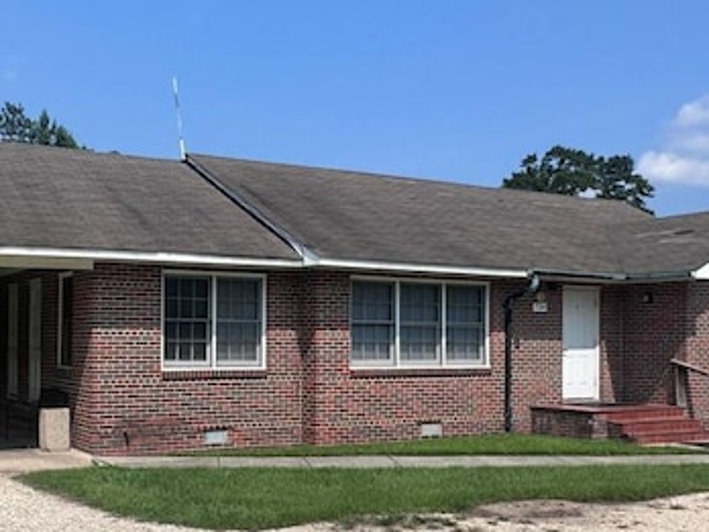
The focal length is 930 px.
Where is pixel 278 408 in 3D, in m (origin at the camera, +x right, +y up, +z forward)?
(-1.18, -2.21, 14.31)

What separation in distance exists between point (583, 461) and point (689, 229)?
7.74 m

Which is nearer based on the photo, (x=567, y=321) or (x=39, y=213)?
(x=39, y=213)

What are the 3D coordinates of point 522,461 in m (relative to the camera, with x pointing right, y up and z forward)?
(2.33, -2.74, 13.18)

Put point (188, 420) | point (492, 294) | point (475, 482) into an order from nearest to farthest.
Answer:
point (475, 482) → point (188, 420) → point (492, 294)

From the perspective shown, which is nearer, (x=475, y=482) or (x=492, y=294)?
(x=475, y=482)

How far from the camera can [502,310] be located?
16.5 m

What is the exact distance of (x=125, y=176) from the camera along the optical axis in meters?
17.0

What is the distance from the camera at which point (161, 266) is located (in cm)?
1328

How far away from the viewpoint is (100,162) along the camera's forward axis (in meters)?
17.8

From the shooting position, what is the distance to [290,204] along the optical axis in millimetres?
16809

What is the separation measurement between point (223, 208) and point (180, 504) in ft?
24.9

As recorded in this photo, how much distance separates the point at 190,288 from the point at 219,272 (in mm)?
494

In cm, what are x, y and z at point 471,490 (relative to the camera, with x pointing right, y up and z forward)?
(131, -252, 1050)

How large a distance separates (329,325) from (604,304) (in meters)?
6.36

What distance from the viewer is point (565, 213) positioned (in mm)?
22284

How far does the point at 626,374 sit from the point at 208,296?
8608 mm

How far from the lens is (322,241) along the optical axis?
14.8 m

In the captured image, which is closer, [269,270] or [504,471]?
[504,471]

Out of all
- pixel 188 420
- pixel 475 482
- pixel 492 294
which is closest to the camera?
pixel 475 482

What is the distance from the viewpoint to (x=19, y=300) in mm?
16456

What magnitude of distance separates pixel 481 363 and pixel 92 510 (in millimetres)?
8751

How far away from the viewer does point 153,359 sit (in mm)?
13106
